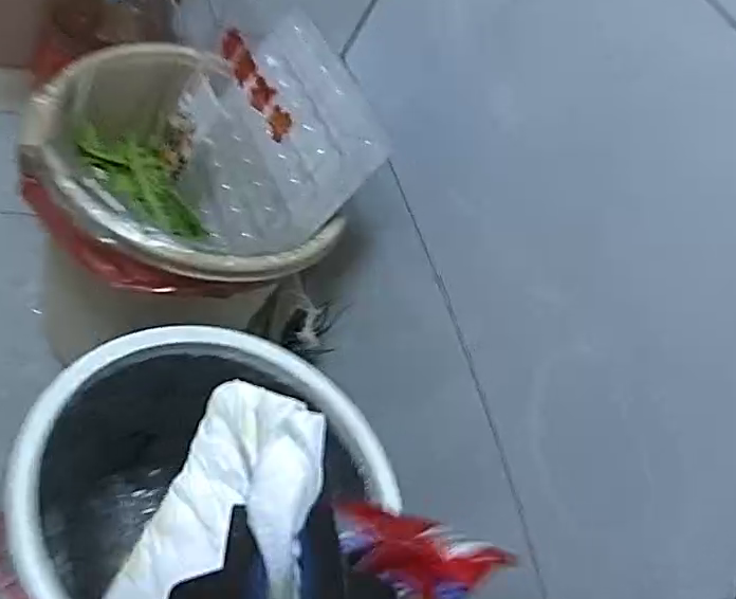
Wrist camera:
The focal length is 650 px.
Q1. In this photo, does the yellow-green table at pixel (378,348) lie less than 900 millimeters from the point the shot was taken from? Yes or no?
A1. I'd need a view that shows the yellow-green table, and this one doesn't.

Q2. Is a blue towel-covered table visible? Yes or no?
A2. No

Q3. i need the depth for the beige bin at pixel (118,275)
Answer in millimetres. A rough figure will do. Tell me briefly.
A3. Looks like 437 millimeters.

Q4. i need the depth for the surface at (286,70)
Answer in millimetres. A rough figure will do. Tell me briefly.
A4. Around 553 millimeters.

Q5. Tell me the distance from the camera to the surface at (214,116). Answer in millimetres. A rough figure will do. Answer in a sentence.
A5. The camera is 526 millimeters from the surface at (214,116).

